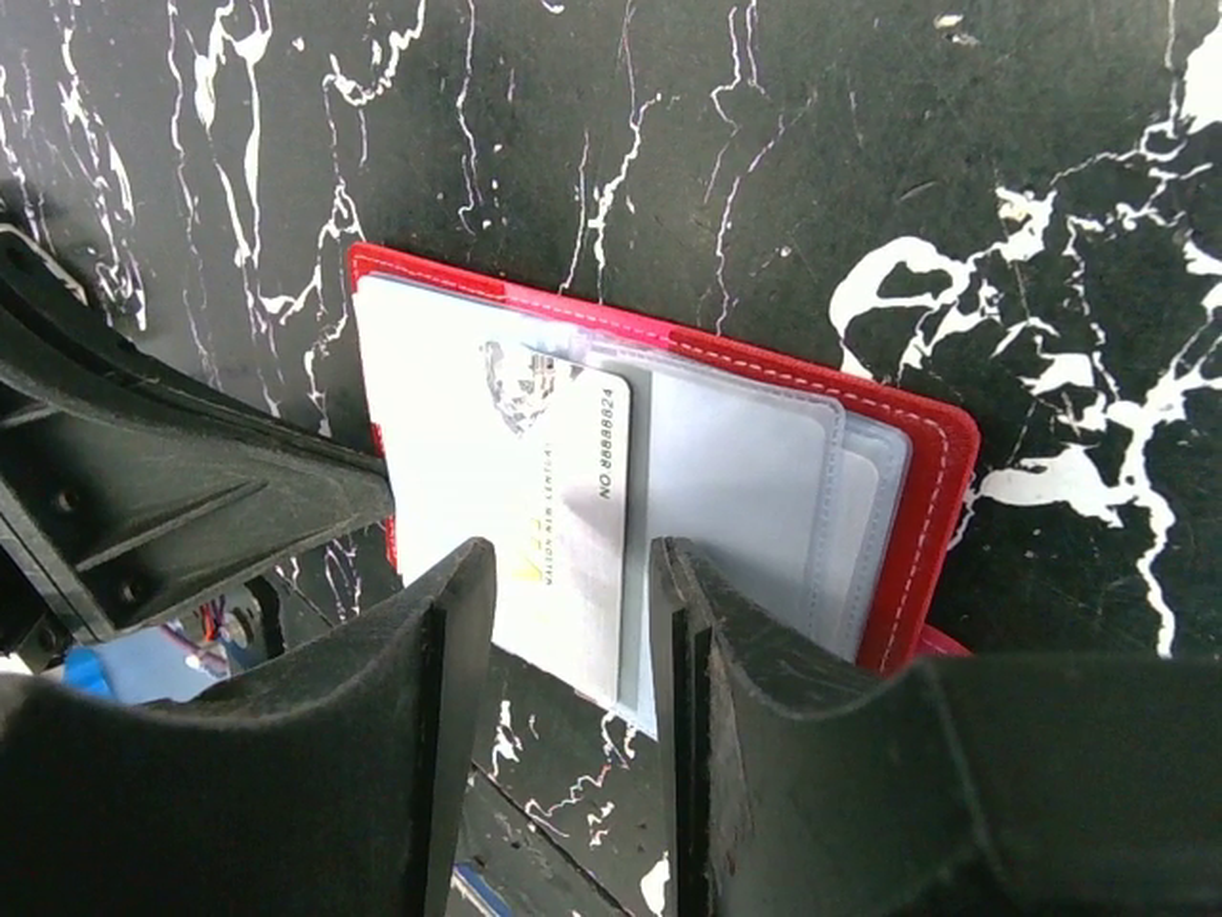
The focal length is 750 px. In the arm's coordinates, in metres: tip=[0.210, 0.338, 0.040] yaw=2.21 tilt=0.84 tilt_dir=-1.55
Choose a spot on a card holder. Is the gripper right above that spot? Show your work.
Card holder: pixel (816, 478)
Where the gripper would land: (619, 523)
Error right in the image ≈ 0.041 m
Error up in the image ≈ 0.024 m
Image right, in the arm's axes = (cos(yaw), sin(yaw)) = (cos(2.21), sin(2.21)) = (-0.597, 0.803)
Image up, in the arm's axes = (-sin(yaw), cos(yaw)) = (-0.803, -0.597)
Move = error right × image right + error up × image up = 0.041 × (-0.597, 0.803) + 0.024 × (-0.803, -0.597) = (-0.044, 0.019) m
Goal = tip + move = (0.210, 0.338) + (-0.044, 0.019) = (0.166, 0.357) m
Distance to move = √((-0.044)² + 0.019²) = 0.048 m
Lined up (within 0.02 m)? 0.048 ≥ 0.02, so no
